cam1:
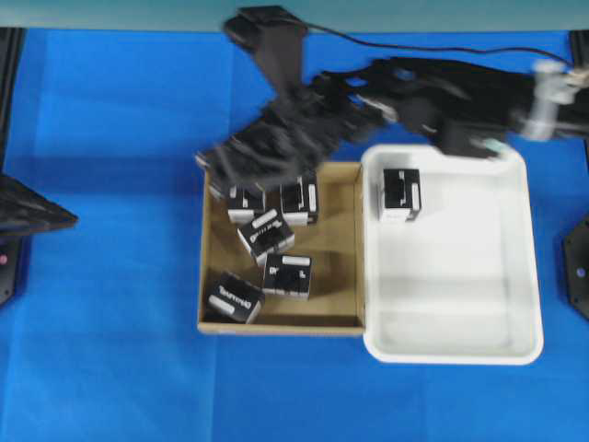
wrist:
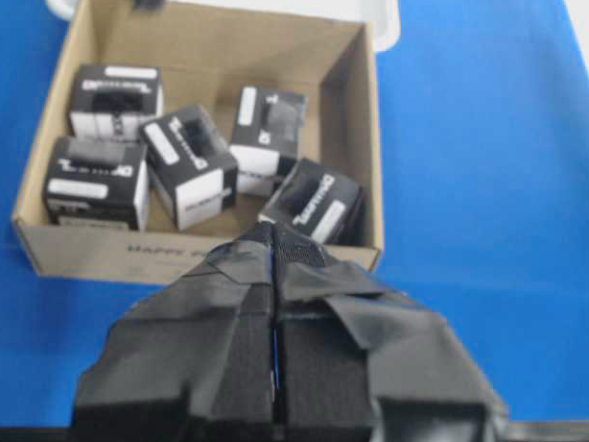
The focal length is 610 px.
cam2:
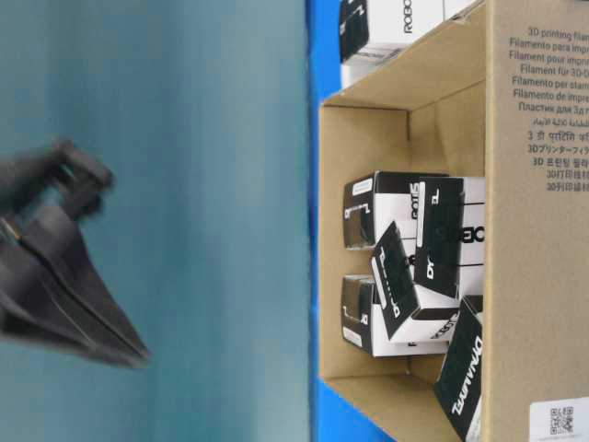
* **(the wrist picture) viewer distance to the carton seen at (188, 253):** 378 mm.
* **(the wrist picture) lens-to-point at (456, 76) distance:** 562 mm.
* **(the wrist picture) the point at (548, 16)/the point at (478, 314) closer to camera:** The point at (478, 314).
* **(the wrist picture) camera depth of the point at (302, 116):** 433 mm.
